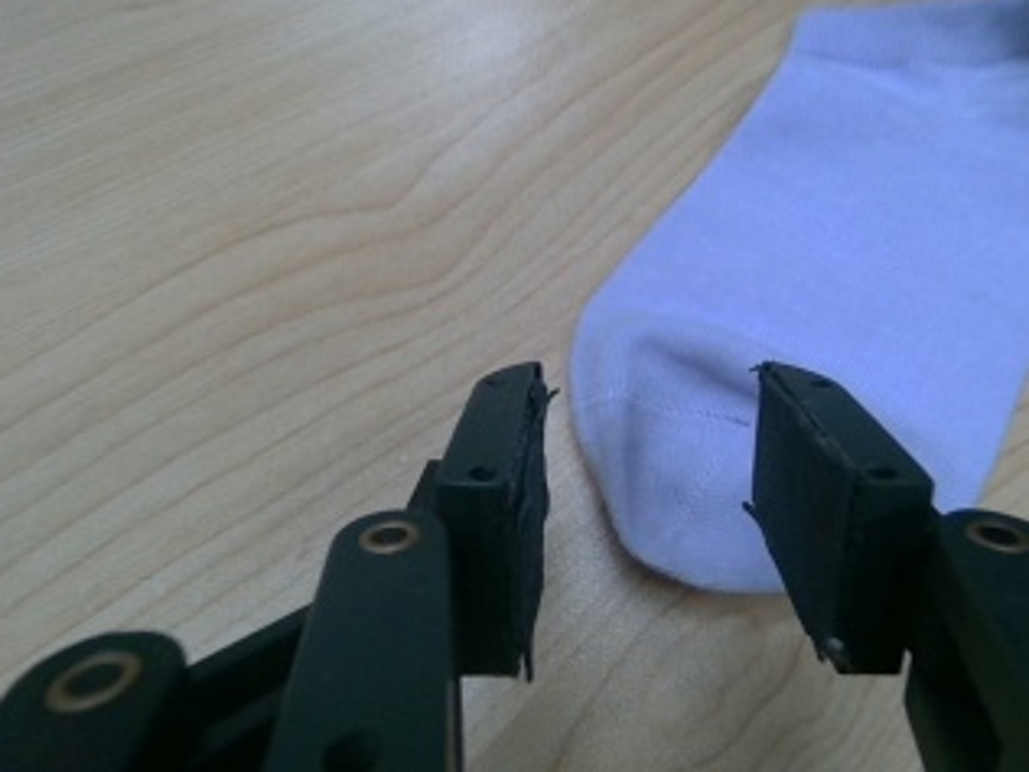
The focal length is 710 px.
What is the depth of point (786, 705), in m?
0.12
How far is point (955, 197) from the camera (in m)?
0.16
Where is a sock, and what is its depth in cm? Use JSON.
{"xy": [871, 242], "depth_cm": 15.8}
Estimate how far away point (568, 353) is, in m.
0.15
